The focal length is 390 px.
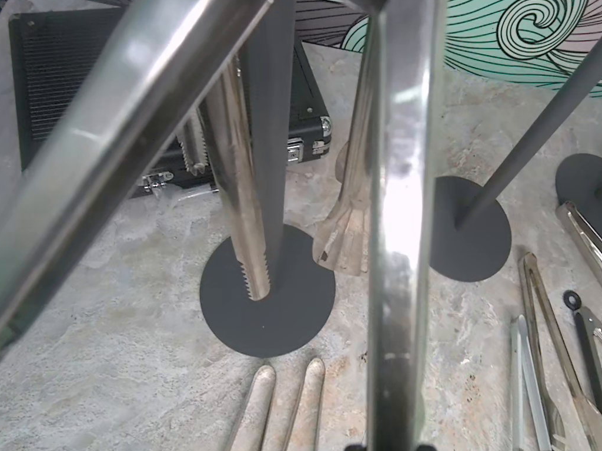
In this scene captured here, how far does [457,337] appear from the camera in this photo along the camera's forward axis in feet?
1.393

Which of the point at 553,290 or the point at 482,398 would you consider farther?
the point at 553,290

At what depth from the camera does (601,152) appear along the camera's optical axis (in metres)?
0.555

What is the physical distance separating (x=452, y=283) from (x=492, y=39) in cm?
37.5

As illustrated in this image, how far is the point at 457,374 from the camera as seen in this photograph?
1.335 ft

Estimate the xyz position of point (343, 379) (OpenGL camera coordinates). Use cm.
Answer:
(4.7, -15.0, -40.6)

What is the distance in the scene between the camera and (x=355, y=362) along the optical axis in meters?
0.413

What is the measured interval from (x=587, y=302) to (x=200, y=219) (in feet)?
1.605

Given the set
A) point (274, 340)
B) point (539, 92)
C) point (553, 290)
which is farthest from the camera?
point (539, 92)

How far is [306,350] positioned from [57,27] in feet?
1.414

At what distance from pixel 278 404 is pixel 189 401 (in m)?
0.083

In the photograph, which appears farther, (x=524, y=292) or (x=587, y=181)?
(x=587, y=181)

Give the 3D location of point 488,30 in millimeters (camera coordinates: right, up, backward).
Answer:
(286, 278, -559)

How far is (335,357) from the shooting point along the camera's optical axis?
415mm

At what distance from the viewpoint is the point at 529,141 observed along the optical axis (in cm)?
32.8

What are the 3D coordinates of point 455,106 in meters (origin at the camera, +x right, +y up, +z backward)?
(0.240, 0.172, -0.579)

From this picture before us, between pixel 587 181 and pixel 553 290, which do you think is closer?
pixel 553 290

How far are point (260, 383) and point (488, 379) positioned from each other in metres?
0.246

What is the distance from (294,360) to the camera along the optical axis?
414 mm

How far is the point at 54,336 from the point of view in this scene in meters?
0.428

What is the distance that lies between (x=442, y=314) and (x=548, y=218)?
0.720ft

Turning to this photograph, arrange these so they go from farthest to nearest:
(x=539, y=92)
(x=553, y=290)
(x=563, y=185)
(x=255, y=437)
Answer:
1. (x=539, y=92)
2. (x=563, y=185)
3. (x=553, y=290)
4. (x=255, y=437)

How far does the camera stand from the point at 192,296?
1.462 feet
